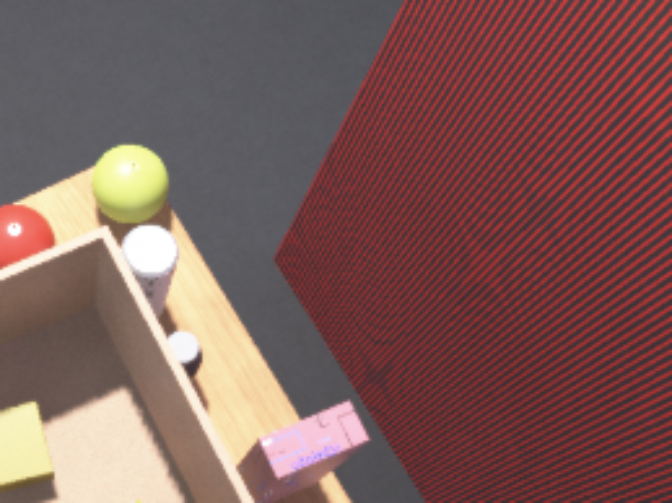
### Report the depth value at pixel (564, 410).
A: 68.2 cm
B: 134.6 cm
B: 134.6 cm

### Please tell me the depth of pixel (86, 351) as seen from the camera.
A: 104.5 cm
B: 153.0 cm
A: 104.5 cm

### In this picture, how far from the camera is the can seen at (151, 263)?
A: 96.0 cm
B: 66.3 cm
A: 96.0 cm

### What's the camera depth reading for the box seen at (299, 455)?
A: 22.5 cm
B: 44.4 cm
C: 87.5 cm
C: 87.5 cm

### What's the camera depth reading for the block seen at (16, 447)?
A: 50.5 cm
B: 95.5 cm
B: 95.5 cm

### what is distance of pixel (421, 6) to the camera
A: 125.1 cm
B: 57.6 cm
A: 125.1 cm

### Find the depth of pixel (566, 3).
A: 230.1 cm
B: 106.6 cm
B: 106.6 cm

